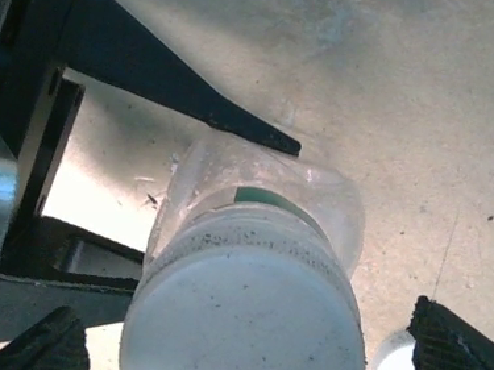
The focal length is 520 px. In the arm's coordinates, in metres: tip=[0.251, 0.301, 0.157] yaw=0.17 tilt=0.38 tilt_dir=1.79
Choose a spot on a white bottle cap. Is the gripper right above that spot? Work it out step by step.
White bottle cap: pixel (243, 344)
Going straight down, the gripper lands at: (249, 332)
Error right in the image ~ 0.000 m
Error up in the image ~ 0.006 m, ignoring height (the point only appears below the landing spot because of the viewpoint)
Image right, in the arm's axes = (cos(yaw), sin(yaw)) = (cos(0.17), sin(0.17)) = (0.986, 0.169)
Image up, in the arm's axes = (-sin(yaw), cos(yaw)) = (-0.169, 0.986)
Move = error right * image right + error up * image up = 0.000 * (0.986, 0.169) + 0.006 * (-0.169, 0.986) = (-0.001, 0.006) m
Goal = tip + move = (0.251, 0.301) + (-0.001, 0.006) = (0.250, 0.307) m
Distance to move = sqrt((-0.001)**2 + 0.006**2) = 0.006 m
Lined up (within 0.02 m)? 0.006 < 0.02, so yes
